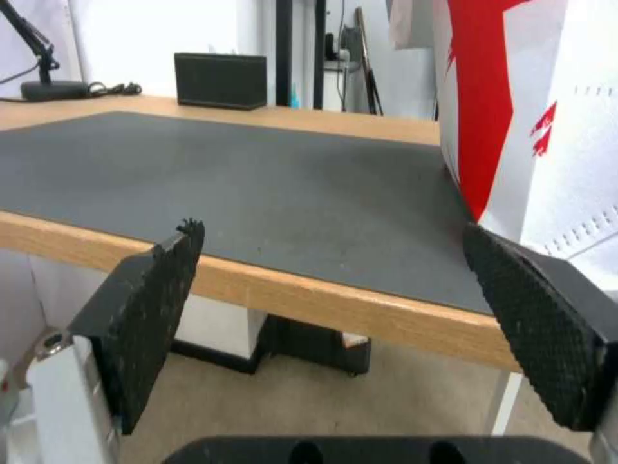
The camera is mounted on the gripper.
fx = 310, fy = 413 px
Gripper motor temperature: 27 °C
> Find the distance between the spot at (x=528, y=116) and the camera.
0.193 m
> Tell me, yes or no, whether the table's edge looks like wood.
Yes, it looks like wood.
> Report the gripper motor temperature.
27 °C
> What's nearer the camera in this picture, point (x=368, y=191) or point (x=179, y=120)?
Point (x=368, y=191)
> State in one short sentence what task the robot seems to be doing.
The gripper seems to be working at a table, perhaps about to handle something on it.
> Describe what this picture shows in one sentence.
An open gripper with dark, textured fingers faces a wood-edged table with a dark grey surface, with a red and white object on the right and a black box-like object toward the back.
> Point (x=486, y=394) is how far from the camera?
1.144 m
